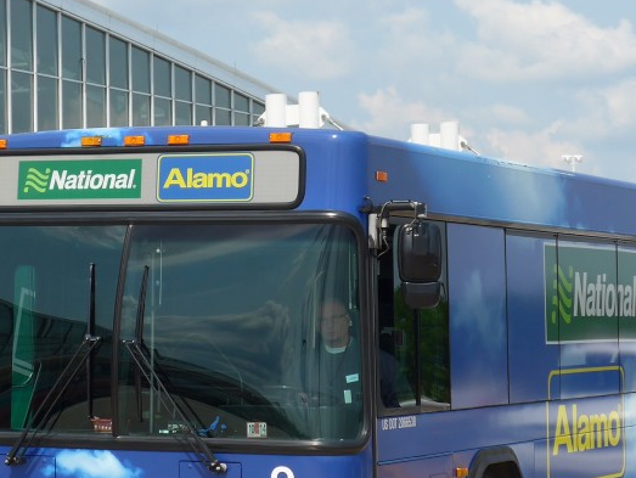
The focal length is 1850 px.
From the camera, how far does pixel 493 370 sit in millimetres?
10486

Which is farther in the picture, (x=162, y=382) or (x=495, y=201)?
(x=495, y=201)

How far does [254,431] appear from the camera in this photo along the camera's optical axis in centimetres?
890

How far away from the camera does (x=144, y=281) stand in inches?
362

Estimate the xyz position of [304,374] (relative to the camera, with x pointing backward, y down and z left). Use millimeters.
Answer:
(-8875, 649, 64)

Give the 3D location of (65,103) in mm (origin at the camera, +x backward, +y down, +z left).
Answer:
(-40178, -2939, 5508)

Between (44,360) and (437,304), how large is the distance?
79.7 inches

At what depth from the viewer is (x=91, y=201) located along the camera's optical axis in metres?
9.43

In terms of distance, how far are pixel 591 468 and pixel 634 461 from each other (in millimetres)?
897

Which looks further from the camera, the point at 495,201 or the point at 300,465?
the point at 495,201

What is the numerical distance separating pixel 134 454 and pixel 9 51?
29.7 meters

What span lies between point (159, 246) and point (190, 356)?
1.95 feet

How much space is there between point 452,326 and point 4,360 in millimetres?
2403

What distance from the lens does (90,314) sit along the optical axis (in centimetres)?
924

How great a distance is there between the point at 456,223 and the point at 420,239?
4.54 feet

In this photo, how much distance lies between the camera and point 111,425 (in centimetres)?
915

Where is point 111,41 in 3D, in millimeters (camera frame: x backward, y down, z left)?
(-42053, -4490, 4712)

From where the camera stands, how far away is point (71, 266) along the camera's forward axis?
369 inches

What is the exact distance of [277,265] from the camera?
9015 millimetres

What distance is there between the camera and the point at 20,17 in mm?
38301
